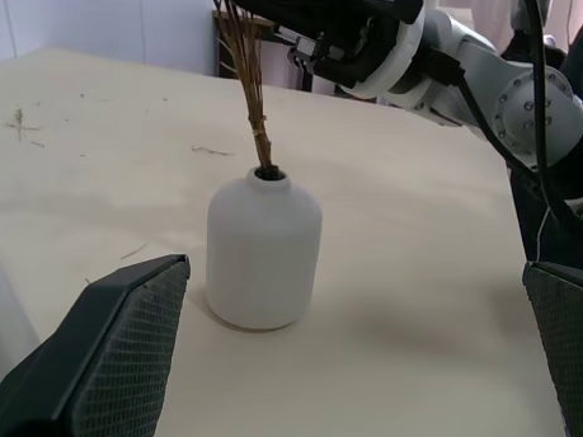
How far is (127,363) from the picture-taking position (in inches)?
2.85

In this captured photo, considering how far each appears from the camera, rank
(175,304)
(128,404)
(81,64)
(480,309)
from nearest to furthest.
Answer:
(128,404)
(175,304)
(480,309)
(81,64)

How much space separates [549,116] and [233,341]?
241 millimetres

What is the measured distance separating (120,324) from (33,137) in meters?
0.558

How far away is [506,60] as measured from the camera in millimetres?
304

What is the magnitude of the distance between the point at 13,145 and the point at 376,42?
0.431 m

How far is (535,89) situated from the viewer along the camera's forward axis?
284 millimetres

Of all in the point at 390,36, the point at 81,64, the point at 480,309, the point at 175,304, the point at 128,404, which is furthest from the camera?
the point at 81,64

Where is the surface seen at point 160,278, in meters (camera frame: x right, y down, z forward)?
(-0.023, 0.011, 0.088)

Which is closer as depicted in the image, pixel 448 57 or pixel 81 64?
pixel 448 57

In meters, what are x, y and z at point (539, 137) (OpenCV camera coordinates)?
(0.149, -0.049, 0.296)

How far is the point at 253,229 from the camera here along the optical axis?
29.3 centimetres

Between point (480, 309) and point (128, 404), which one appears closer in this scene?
point (128, 404)

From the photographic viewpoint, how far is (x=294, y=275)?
304 millimetres

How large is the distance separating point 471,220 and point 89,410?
0.468 m

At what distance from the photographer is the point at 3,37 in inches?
31.57

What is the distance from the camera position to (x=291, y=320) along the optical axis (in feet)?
1.051

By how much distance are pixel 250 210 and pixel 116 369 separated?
0.748 ft

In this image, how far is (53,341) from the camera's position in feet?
0.222

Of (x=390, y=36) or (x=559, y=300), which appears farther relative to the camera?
(x=390, y=36)

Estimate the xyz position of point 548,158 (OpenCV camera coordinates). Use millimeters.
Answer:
(167, -40, 319)

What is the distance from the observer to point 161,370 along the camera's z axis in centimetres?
8.8
